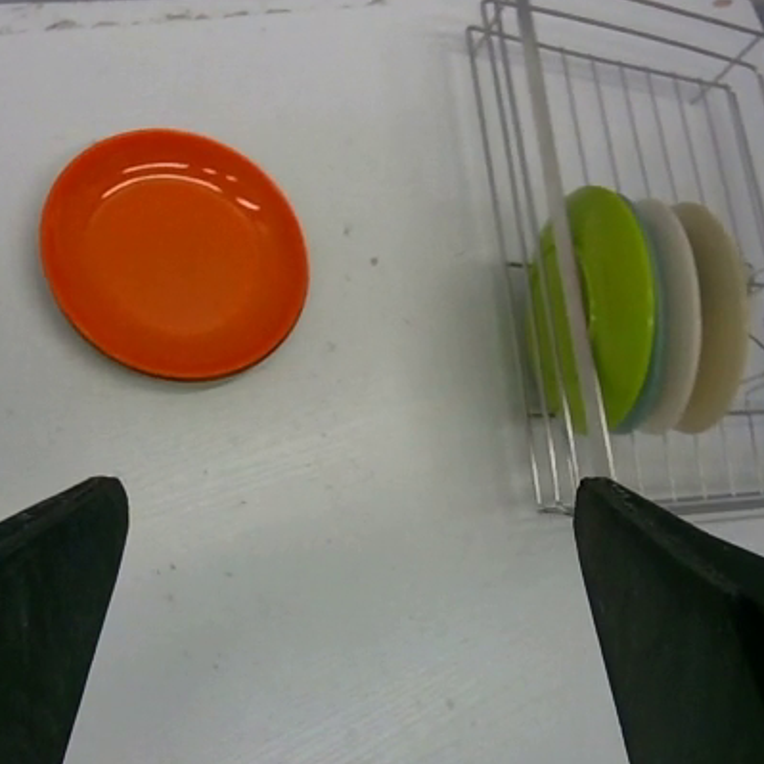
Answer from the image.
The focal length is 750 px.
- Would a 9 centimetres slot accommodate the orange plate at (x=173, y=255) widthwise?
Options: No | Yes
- No
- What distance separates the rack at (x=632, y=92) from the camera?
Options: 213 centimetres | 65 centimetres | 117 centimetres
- 65 centimetres
